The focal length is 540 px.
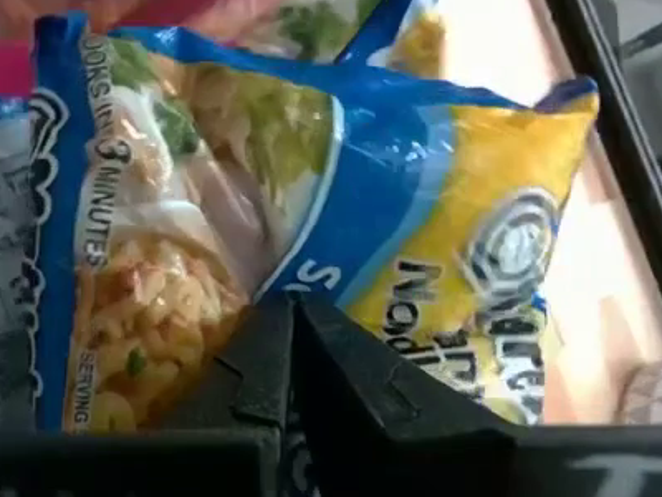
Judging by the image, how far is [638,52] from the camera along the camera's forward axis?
2772mm

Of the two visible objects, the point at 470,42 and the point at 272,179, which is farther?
the point at 470,42

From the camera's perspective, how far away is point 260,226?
0.096 m

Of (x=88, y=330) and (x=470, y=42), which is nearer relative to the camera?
(x=88, y=330)

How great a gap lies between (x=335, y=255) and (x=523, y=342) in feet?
0.136

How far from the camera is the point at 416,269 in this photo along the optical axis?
0.340 ft

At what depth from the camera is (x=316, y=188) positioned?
0.317ft

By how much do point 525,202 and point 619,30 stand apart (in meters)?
3.089

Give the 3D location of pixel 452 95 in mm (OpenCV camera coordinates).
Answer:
(23, -30, 110)

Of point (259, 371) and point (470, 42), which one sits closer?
point (259, 371)

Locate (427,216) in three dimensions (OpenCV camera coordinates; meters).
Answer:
(0.017, -0.006, 0.103)

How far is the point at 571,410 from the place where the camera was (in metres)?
0.310

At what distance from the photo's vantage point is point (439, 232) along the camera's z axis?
0.341 feet

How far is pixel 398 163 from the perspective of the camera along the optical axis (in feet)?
0.329

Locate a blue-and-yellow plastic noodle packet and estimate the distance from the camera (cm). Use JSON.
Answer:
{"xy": [220, 216], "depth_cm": 9.3}

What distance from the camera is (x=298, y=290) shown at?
3.92 inches

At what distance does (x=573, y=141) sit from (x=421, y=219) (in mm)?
36

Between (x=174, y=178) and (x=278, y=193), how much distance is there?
1.9cm
